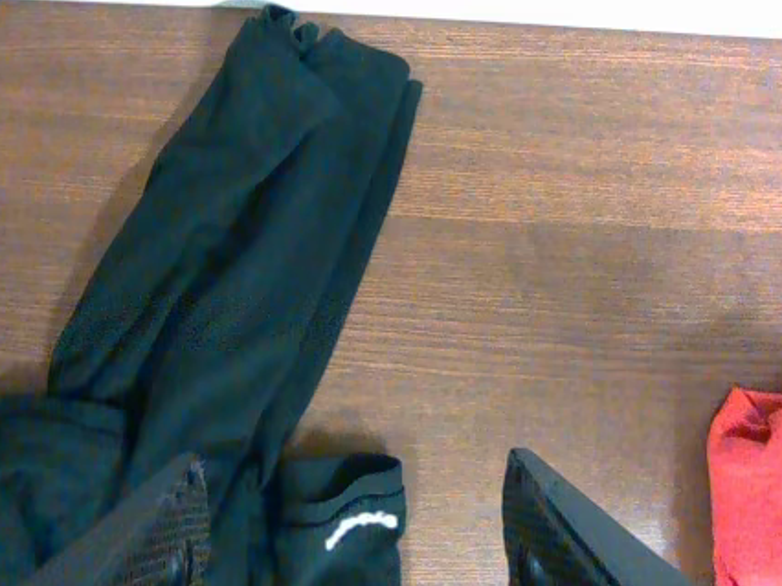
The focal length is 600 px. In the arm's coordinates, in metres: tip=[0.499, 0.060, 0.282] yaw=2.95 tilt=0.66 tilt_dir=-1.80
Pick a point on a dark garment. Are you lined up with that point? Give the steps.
Dark garment: pixel (193, 351)
Spot straight below the gripper: (343, 416)
Gap right in the image ~ -0.092 m
Gap up in the image ~ 0.037 m
Image right, in the arm's axes = (cos(yaw), sin(yaw)) = (cos(2.95), sin(2.95)) = (-0.982, 0.190)
Image up, in the arm's axes = (-sin(yaw), cos(yaw)) = (-0.190, -0.982)
Move = gap right * image right + gap up * image up = -0.092 * (-0.982, 0.190) + 0.037 * (-0.190, -0.982) = (0.083, -0.054) m
Goal = tip + move = (0.499, 0.060) + (0.083, -0.054) = (0.582, 0.006) m
Distance to move = sqrt(0.083**2 + (-0.054)**2) = 0.099 m
Lined up (within 0.02 m)? 0.099 >= 0.02, so no
